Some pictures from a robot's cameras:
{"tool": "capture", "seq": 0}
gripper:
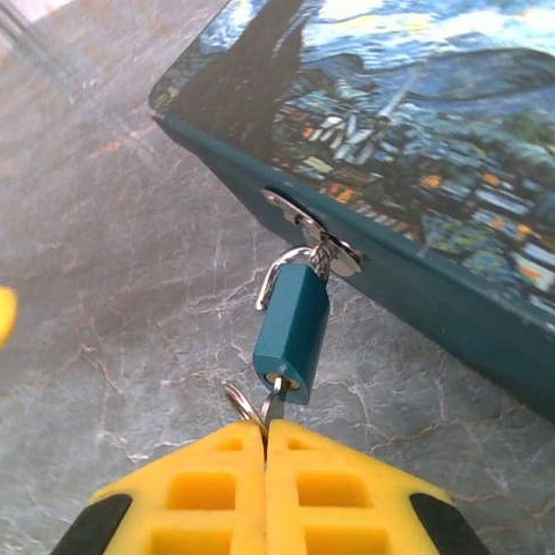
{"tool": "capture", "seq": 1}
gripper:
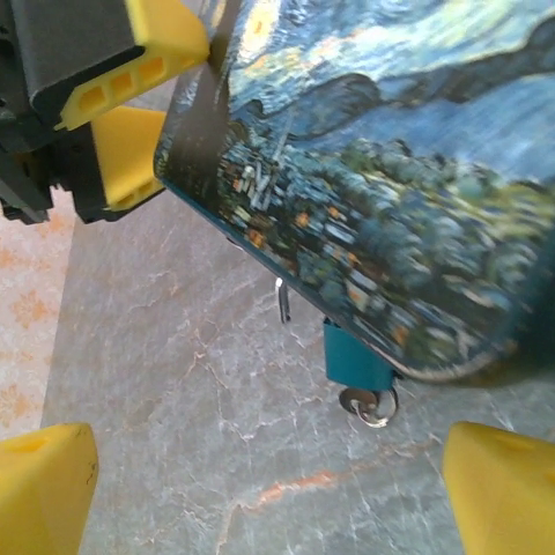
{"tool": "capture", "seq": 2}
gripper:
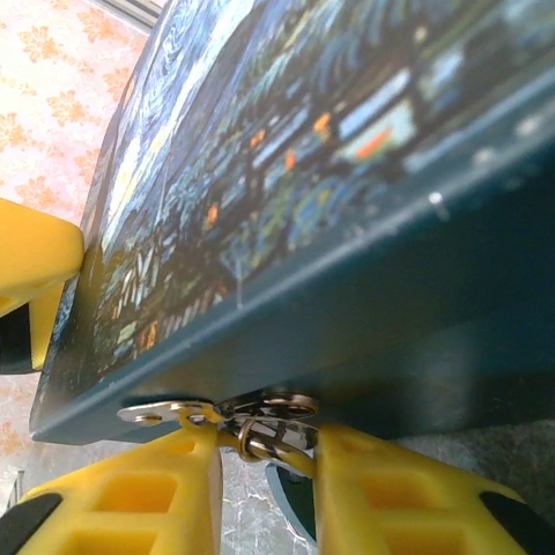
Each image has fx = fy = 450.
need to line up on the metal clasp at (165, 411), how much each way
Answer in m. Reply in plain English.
Pointing the fingers straight at the metal clasp at (165, 411) calls for a shift of 0.019 meters left and 0.015 meters up.
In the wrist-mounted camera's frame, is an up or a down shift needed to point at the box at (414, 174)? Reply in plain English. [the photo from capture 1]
For pointing at the box at (414, 174), the required shift in the wrist image is up.
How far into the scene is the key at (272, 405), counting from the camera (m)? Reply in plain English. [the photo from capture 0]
In camera coordinates, the key at (272, 405) has a depth of 0.098 meters.
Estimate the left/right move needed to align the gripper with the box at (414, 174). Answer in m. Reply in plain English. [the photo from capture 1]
The left/right displacement of the box at (414, 174) relative to the tool tip is 0.025 meters right.
